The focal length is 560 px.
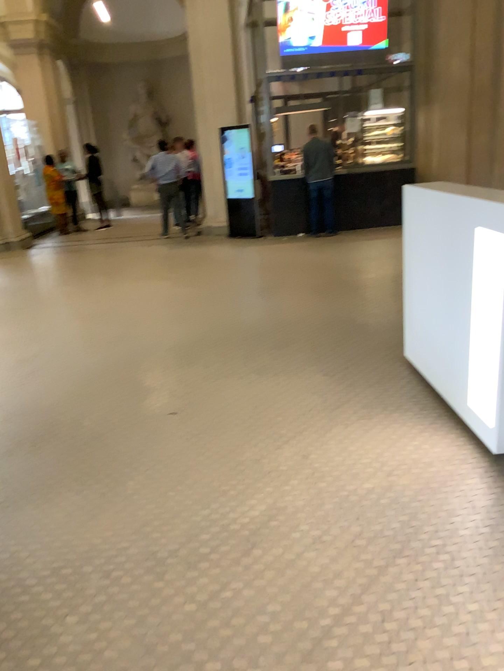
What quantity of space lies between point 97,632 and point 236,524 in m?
0.67

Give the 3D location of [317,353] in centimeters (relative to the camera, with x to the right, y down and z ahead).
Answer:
(47, 15, 409)

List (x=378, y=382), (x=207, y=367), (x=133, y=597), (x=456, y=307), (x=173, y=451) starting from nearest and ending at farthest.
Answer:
1. (x=133, y=597)
2. (x=456, y=307)
3. (x=173, y=451)
4. (x=378, y=382)
5. (x=207, y=367)

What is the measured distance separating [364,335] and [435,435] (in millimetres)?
1643

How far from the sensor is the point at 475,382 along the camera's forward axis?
256 cm

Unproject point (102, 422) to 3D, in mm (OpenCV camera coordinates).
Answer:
(-880, 518, 3258)

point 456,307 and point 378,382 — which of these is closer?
point 456,307

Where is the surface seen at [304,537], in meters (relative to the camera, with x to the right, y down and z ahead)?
(0.20, 0.79, 2.17)

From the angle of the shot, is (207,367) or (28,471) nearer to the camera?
(28,471)

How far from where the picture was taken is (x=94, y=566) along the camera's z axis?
6.88 feet

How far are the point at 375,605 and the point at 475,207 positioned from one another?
1624mm

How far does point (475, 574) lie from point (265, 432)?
4.32 ft

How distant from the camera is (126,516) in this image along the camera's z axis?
2373 millimetres

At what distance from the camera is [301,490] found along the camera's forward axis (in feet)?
8.10

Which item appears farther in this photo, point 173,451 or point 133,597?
point 173,451

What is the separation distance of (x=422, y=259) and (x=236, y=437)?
1.40 metres

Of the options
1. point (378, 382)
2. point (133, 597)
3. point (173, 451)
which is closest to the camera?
point (133, 597)

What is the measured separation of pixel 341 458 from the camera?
269 centimetres

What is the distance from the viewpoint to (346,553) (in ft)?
6.78

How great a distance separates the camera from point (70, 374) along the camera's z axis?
4.02 metres

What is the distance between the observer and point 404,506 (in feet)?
7.58

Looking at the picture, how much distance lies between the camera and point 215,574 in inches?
79.3

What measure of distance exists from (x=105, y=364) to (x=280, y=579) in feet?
8.54
